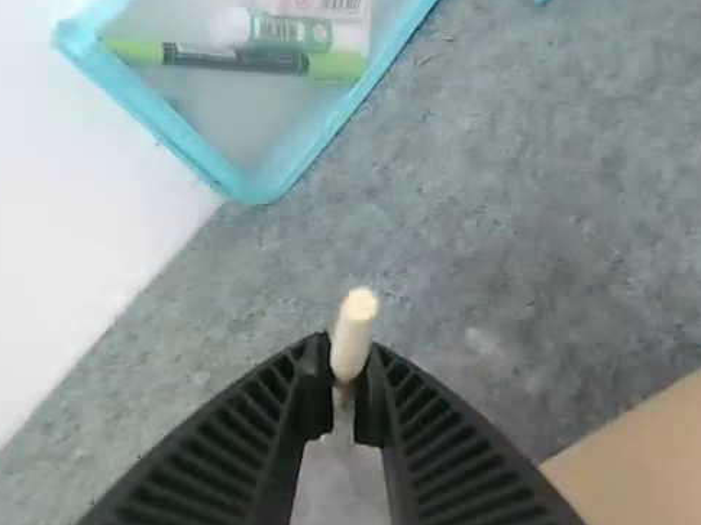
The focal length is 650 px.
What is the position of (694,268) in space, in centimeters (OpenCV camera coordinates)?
(12.2, 0.2, 22.6)

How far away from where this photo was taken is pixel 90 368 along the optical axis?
1.103ft

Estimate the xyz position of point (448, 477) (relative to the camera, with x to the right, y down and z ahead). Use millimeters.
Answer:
(14, 31, 93)

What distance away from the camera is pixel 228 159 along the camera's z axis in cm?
33.3

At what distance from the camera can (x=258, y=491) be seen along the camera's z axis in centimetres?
9.2

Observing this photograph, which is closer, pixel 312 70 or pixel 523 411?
pixel 523 411

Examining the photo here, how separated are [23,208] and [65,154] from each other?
32 millimetres

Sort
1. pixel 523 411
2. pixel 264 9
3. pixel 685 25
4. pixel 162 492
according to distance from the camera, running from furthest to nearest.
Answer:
pixel 264 9 > pixel 685 25 > pixel 523 411 > pixel 162 492

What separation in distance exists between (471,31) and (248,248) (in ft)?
0.54

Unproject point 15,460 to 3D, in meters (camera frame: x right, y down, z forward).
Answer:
(-0.160, 0.095, 0.325)

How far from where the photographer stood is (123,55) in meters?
0.29

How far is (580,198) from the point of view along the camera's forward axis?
0.857 ft

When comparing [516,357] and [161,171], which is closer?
[516,357]

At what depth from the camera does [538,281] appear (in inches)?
9.84

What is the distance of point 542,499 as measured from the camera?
88 mm

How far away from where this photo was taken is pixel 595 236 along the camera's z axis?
9.79 inches

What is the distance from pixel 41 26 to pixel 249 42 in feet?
0.30

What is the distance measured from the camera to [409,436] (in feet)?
0.34

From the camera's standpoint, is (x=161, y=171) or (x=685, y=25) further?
(x=161, y=171)

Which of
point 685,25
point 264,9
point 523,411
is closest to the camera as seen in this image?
point 523,411

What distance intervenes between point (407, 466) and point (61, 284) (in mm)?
286

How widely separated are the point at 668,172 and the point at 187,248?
0.23 m

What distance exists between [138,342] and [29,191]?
0.09 meters
